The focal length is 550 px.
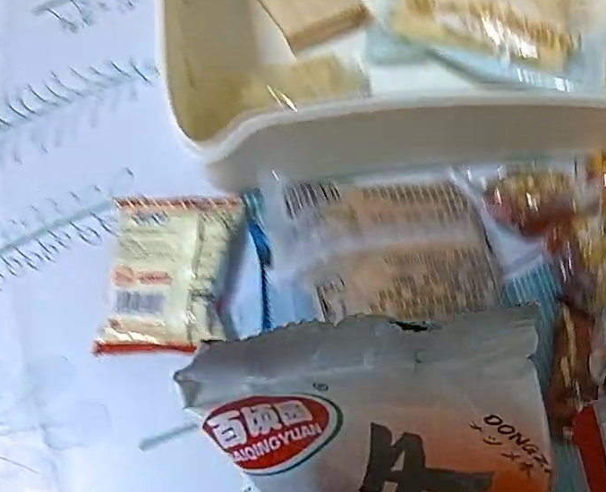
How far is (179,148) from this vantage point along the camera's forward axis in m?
0.300

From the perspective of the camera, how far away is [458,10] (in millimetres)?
302

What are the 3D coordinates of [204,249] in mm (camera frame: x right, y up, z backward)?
(-48, 0, -268)

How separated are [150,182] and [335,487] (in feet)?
0.786

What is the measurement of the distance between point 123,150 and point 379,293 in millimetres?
170

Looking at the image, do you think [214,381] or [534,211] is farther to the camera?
[534,211]

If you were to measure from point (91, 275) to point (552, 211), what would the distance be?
240 millimetres

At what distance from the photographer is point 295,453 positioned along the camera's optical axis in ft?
0.280

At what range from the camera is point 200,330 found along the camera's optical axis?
0.256m

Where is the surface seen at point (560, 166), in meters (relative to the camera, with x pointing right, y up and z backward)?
(0.151, 0.055, -0.307)

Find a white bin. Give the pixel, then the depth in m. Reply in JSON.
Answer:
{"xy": [459, 131], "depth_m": 0.254}

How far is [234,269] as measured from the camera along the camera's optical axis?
28.0cm

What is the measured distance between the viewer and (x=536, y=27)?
296 millimetres

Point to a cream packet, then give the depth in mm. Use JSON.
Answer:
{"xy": [162, 275], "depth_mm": 264}

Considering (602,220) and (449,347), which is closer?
(449,347)

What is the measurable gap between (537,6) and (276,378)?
0.313m

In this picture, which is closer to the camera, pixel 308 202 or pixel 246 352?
pixel 246 352

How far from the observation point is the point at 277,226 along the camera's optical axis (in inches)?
9.71

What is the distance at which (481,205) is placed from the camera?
0.295 meters

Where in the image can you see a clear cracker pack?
(396,247)
